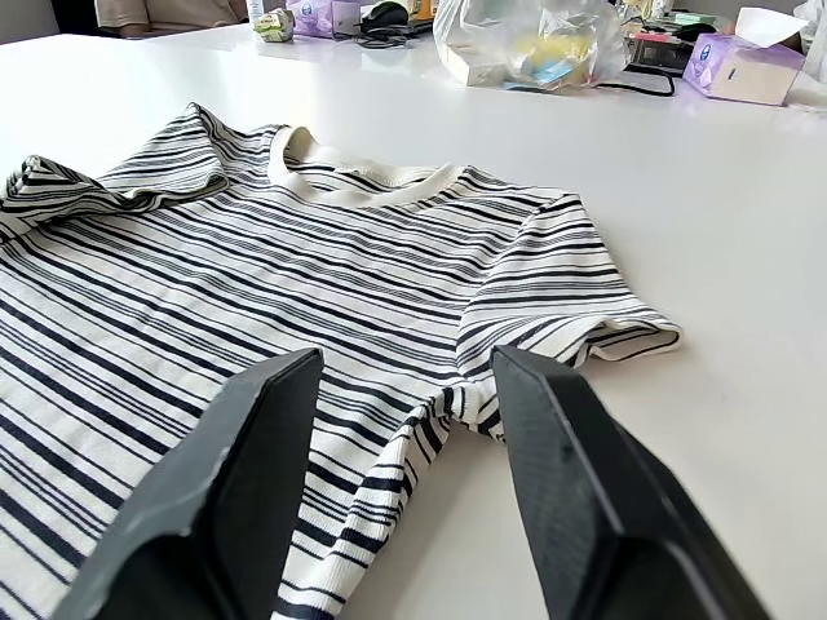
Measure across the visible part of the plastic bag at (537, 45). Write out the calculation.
Real span ≈ 26.7 cm
Edge pixels: (437, 45), (624, 45)
Span in the image = 624 - 437 = 187 px
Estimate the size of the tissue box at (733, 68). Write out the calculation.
Real span ≈ 14.2 cm
Edge pixels: (690, 60), (793, 80)
Span in the image = sqrt((793 - 690)^2 + (80 - 60)^2) = 105 px
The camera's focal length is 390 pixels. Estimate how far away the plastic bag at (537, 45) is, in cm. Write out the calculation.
Depth = focal length * real span / span in the image = 390 * 26.7 / 187 = 55.7 cm
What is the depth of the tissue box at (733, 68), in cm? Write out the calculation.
Depth = focal length * real span / span in the image = 390 * 14.2 / 105 = 52.7 cm
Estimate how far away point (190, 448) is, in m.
0.062
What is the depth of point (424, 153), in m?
0.363
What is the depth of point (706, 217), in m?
0.287
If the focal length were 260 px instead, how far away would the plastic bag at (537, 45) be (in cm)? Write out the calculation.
Depth = focal length * real span / span in the image = 260 * 26.7 / 187 = 37.1 cm
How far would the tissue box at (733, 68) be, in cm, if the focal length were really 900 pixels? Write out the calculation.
Depth = focal length * real span / span in the image = 900 * 14.2 / 105 = 121.7 cm
